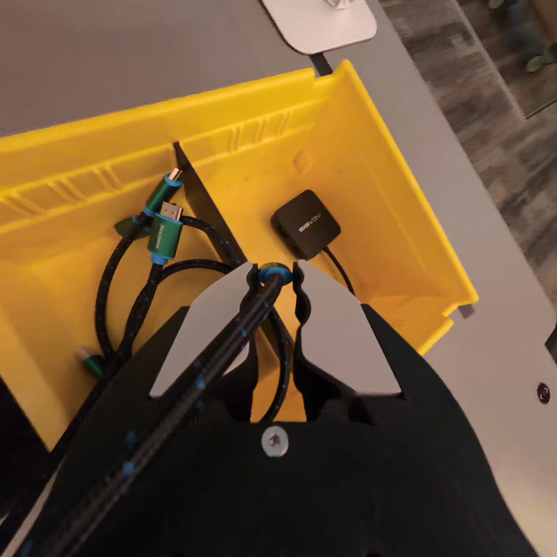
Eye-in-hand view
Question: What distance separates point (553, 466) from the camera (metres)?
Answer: 0.369 m.

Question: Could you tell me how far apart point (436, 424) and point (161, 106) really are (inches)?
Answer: 7.2 in.

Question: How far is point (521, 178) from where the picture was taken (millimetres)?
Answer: 1667 mm.

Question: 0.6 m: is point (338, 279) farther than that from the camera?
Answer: No.

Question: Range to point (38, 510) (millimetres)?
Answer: 162 mm.

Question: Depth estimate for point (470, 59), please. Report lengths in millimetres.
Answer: 1703 mm.

